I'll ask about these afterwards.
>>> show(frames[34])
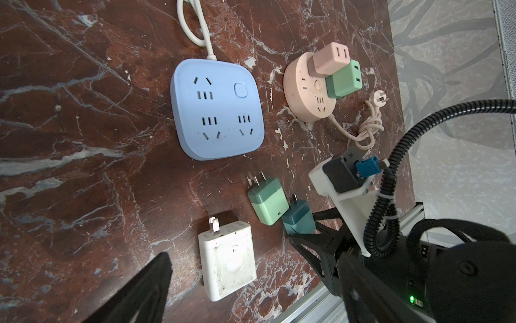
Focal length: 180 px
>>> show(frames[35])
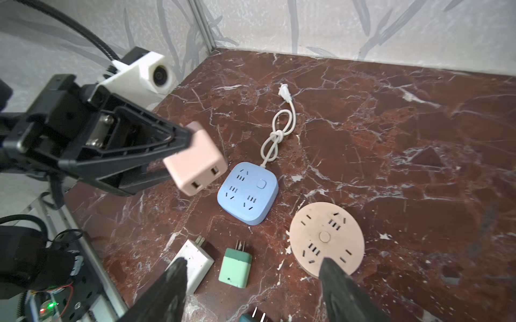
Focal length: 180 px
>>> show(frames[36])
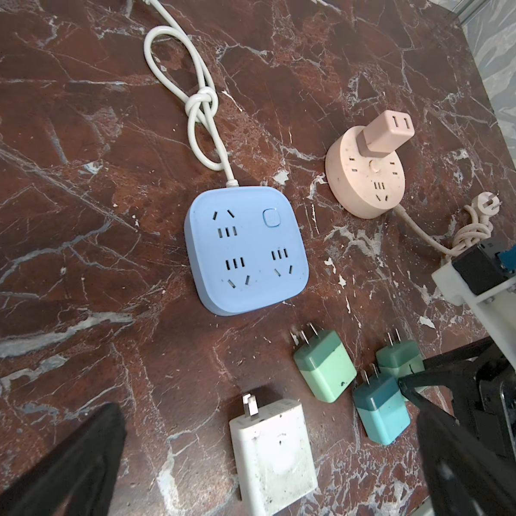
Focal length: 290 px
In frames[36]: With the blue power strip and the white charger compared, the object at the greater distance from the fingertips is the blue power strip.
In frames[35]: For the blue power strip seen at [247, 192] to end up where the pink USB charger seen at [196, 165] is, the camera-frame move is 36 millimeters left, 49 millimeters up and 191 millimeters back.
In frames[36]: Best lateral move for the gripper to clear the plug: left.
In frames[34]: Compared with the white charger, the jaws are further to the right in the image.
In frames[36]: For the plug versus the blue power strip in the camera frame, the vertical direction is down.
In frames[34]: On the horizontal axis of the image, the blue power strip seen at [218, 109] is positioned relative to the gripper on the left.
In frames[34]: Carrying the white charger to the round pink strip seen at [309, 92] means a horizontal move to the right in the frame.
